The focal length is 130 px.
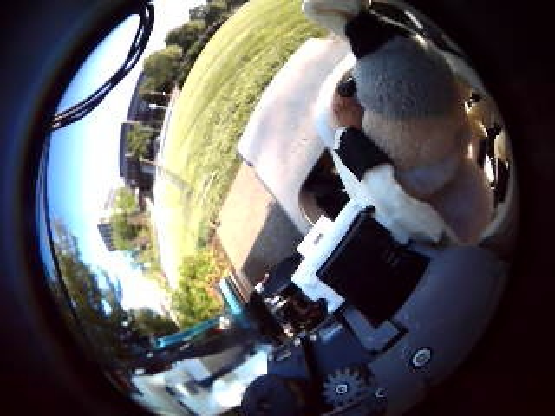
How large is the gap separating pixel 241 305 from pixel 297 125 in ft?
1.760

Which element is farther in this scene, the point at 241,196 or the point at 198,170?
the point at 198,170

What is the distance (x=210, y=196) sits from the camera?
1960 mm

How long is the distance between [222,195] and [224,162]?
45.0 centimetres

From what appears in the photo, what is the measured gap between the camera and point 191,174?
2.730m

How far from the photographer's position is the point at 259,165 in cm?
47.4

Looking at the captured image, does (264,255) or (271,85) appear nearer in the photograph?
(271,85)

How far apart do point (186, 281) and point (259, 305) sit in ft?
6.111

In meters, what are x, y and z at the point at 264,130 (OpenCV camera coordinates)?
(-0.043, -0.268, 0.438)

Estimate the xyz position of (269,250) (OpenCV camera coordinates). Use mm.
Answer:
(-66, 448, 1241)

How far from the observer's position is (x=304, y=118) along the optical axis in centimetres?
33.2

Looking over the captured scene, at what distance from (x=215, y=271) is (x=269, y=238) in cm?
120.6

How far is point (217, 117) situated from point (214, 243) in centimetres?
214.4

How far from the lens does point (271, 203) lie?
1.173 metres

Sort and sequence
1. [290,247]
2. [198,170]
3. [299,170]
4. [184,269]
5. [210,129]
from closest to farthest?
[299,170] < [290,247] < [184,269] < [210,129] < [198,170]

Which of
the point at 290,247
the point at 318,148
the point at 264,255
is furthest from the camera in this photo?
the point at 264,255

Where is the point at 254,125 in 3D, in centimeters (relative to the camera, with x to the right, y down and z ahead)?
(-8.9, -31.3, 47.0)

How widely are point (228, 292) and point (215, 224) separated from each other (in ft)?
5.981

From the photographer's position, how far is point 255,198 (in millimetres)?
1309

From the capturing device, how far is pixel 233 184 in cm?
155.9

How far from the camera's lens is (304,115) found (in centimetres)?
33.0

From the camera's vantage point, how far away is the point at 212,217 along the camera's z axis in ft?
6.588

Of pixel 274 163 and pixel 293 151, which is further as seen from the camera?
pixel 274 163
